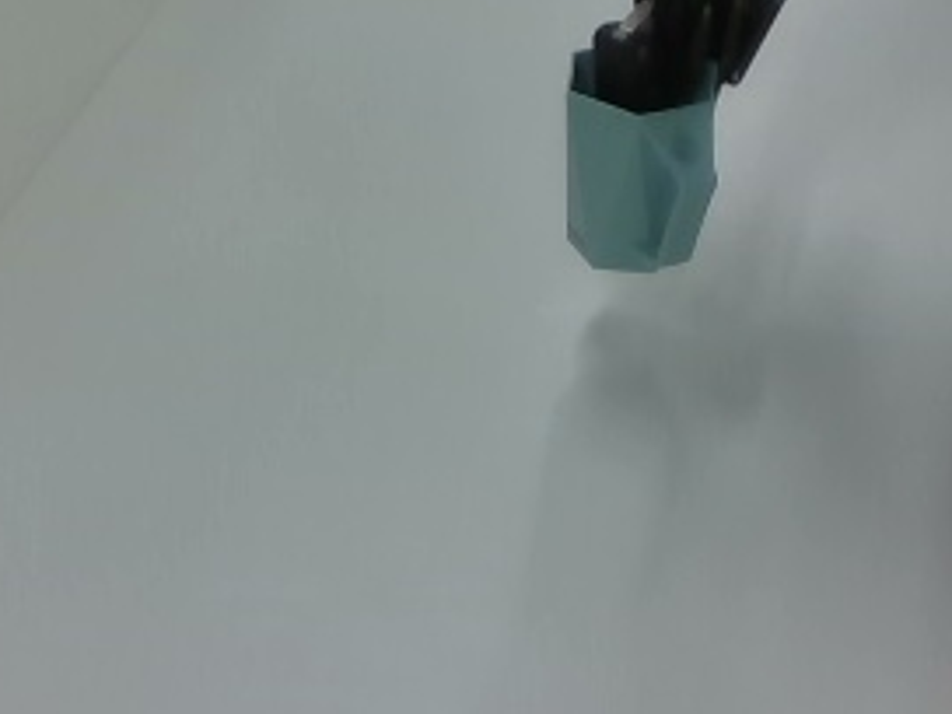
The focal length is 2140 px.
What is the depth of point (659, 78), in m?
1.105
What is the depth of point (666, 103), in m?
1.116
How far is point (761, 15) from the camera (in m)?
1.142
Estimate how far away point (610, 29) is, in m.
1.087
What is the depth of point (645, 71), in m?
1.094
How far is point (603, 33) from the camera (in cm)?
109.1
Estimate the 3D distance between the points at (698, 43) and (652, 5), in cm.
3.7
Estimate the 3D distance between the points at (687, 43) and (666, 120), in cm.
4.7
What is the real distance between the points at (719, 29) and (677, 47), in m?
0.029
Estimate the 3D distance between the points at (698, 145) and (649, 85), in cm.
7.2
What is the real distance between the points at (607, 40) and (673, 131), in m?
0.080
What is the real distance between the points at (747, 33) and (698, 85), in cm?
3.8
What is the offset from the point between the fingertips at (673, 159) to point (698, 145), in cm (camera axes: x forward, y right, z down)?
-0.9, 1.1, -0.7
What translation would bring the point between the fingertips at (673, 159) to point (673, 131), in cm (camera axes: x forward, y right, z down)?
-2.4, -0.5, -1.3
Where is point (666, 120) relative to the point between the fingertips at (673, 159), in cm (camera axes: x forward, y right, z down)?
-3.2, -1.0, -1.8
